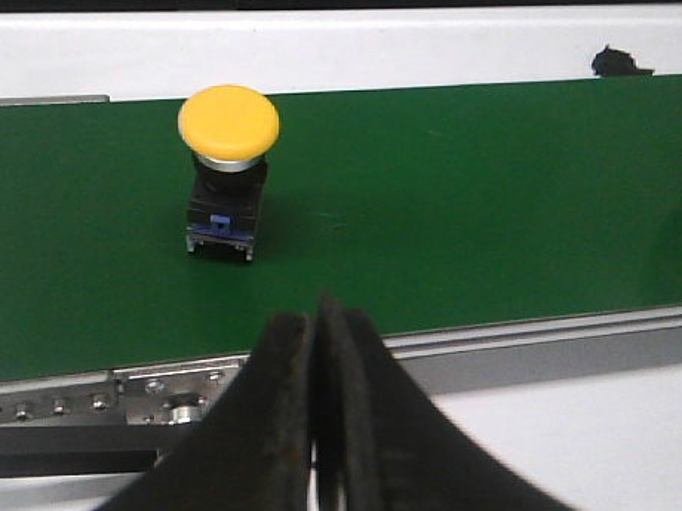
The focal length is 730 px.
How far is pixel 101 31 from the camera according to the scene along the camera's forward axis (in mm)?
486

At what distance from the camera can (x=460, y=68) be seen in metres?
0.517

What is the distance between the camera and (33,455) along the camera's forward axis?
28.6 centimetres

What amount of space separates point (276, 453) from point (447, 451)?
0.017 m

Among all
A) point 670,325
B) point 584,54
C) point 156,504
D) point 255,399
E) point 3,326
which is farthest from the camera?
point 584,54

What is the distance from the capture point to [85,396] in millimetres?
286

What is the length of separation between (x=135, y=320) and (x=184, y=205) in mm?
63

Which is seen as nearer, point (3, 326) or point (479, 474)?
point (479, 474)

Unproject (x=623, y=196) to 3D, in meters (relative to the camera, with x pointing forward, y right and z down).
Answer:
(0.375, 0.143, -0.031)

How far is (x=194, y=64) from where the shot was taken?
0.482 metres

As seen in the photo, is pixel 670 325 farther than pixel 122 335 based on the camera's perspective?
Yes

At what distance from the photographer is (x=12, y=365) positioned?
0.921ft

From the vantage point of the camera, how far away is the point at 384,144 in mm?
374

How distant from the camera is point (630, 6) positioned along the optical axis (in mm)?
584

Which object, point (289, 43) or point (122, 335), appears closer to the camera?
point (122, 335)

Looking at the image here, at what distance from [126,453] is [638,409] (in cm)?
25.2

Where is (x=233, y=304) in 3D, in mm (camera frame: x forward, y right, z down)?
(310, -46, 21)

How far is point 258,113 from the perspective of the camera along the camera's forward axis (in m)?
0.267

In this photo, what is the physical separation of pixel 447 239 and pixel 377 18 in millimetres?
256

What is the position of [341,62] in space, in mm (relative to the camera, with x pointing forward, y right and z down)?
(504, 1, -136)

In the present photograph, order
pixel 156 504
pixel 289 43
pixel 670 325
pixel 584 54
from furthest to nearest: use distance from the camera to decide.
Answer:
1. pixel 584 54
2. pixel 289 43
3. pixel 670 325
4. pixel 156 504

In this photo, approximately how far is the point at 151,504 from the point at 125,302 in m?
0.250

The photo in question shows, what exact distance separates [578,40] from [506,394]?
0.306 m
